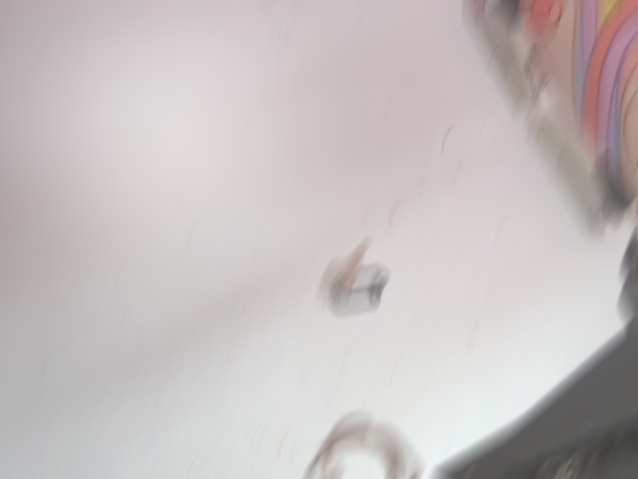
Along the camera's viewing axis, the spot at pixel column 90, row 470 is 0.366m out.
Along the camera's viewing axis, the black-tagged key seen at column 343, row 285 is 0.451m out.
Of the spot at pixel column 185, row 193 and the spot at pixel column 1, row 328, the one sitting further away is the spot at pixel column 185, row 193.
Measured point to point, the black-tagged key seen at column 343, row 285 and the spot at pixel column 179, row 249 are 0.129m apart.
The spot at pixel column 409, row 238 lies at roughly 0.489m from the camera.
